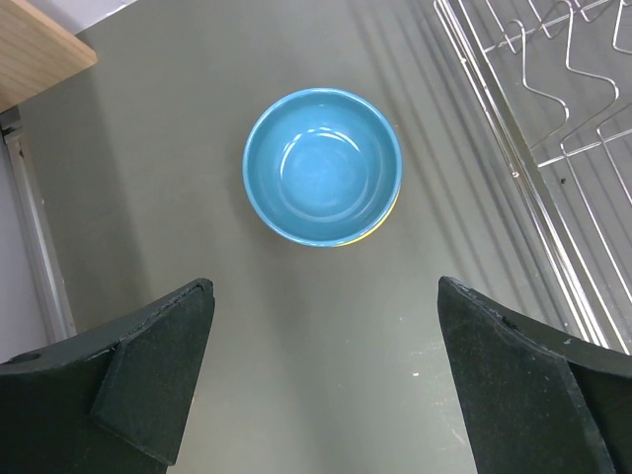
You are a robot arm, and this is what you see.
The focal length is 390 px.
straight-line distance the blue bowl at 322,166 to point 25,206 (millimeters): 354
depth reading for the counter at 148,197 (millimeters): 402
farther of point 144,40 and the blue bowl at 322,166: point 144,40
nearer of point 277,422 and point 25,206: point 277,422
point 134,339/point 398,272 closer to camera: point 134,339
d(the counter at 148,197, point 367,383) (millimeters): 287
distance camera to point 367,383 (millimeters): 342
